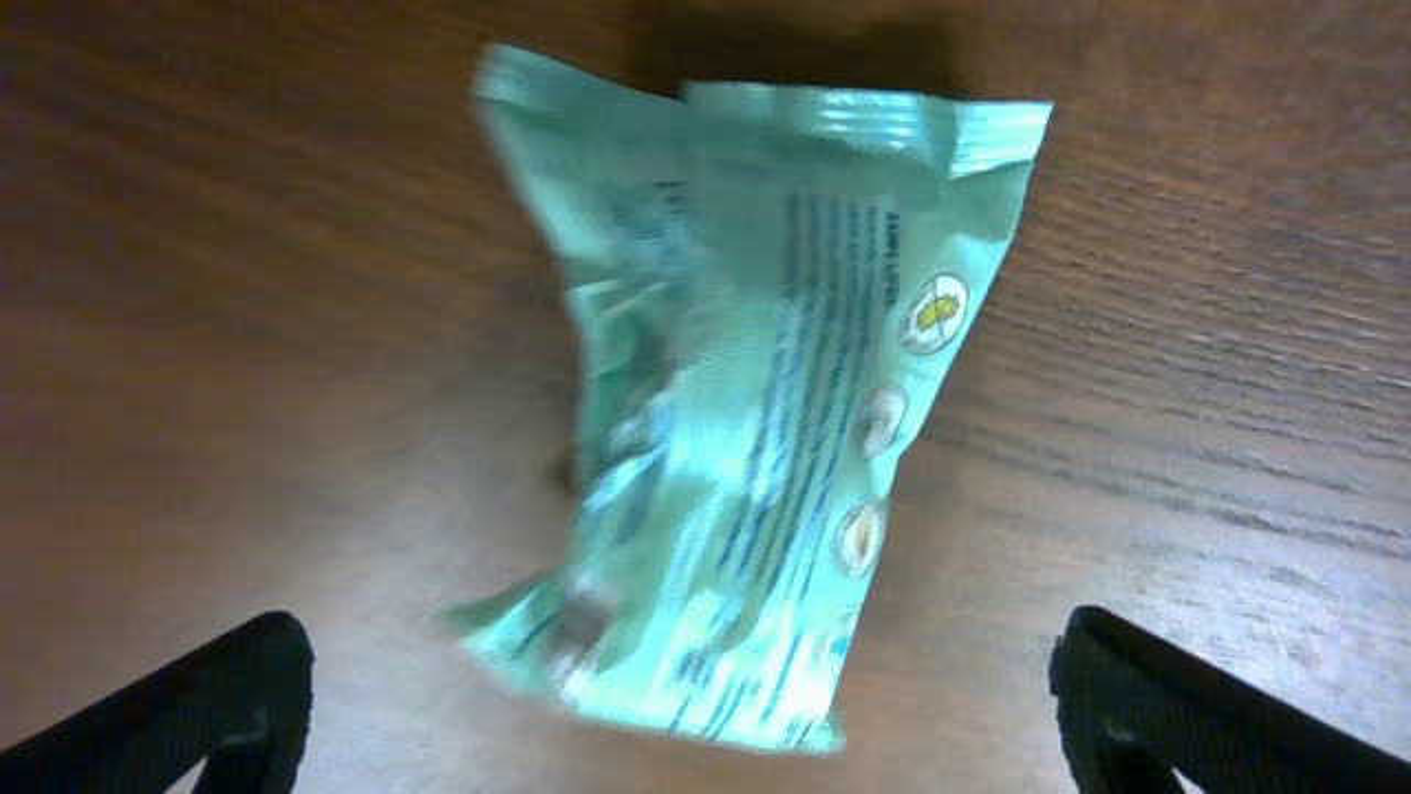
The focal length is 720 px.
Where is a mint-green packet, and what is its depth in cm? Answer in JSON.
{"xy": [777, 221], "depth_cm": 9.0}
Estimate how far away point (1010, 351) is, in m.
0.129
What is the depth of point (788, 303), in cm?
9.1
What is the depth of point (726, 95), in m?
0.094
